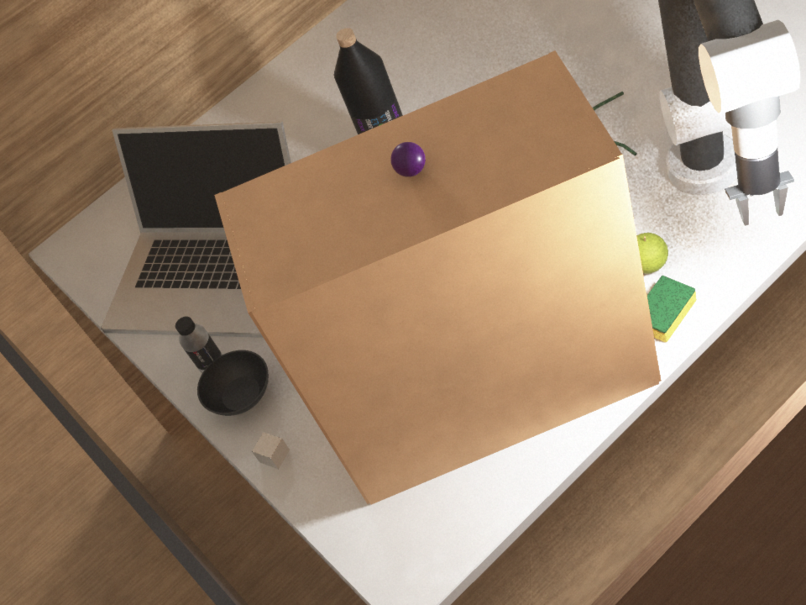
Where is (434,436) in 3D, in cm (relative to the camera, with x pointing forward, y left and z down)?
(169.1, -4.5, 19.2)

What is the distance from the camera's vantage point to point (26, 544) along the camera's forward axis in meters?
2.771

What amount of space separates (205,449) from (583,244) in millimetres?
1551

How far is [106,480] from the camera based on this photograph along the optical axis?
2822 millimetres

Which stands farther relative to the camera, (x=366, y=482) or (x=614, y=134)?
(x=614, y=134)

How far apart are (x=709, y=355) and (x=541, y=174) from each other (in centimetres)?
131.7

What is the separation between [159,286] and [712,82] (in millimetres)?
1092

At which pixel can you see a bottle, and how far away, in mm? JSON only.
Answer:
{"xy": [196, 343], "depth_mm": 1943}

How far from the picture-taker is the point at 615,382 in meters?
1.728

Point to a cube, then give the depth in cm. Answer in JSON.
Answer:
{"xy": [270, 450], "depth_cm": 183.5}

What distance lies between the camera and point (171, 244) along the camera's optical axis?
2.203m

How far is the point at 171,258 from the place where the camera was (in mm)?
2180

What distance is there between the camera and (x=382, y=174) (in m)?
1.472

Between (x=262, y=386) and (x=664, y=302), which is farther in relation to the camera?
(x=262, y=386)

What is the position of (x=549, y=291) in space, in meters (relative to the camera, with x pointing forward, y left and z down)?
(1.526, -0.190, -0.015)

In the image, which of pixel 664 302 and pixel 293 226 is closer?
pixel 293 226

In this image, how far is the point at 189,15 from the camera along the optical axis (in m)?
2.281

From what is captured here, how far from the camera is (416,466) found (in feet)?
5.690

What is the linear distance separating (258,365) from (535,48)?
83.8 centimetres
